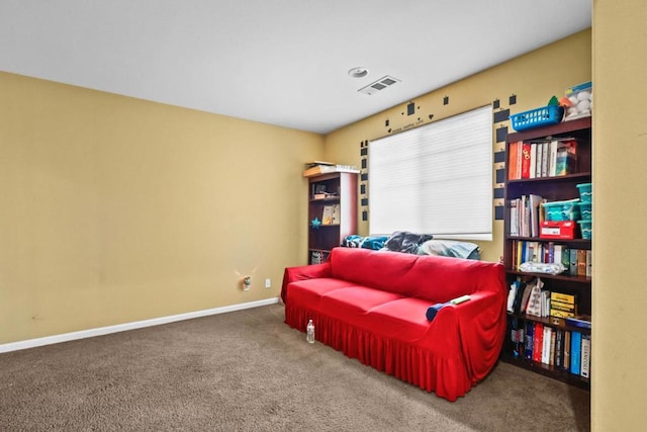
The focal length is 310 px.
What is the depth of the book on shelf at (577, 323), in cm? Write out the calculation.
Endpoints: (565, 320), (591, 324)
True size ~ 17.7 cm
Apparent size = sqrt((591 - 565)**2 + (324 - 320)**2) = 26 px
Distance = focal length * true size / apparent size = 310 * 17.7 / 26 = 211.0 cm
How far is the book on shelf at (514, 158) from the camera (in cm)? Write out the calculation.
Endpoints: (514, 142), (513, 180)
True size ~ 30.0 cm
Apparent size = sqrt((514 - 513)**2 + (180 - 142)**2) = 38 px
Distance = focal length * true size / apparent size = 310 * 30.0 / 38 = 244.7 cm
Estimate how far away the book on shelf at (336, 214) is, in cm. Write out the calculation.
Endpoints: (336, 204), (336, 224)
True size ~ 29.5 cm
Apparent size = 224 - 204 = 20 px
Distance = focal length * true size / apparent size = 310 * 29.5 / 20 = 457.2 cm
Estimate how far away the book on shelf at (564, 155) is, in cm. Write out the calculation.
Endpoints: (567, 139), (565, 175)
True size ~ 26.6 cm
Apparent size = sqrt((567 - 565)**2 + (175 - 139)**2) = 36 px
Distance = focal length * true size / apparent size = 310 * 26.6 / 36 = 229.1 cm
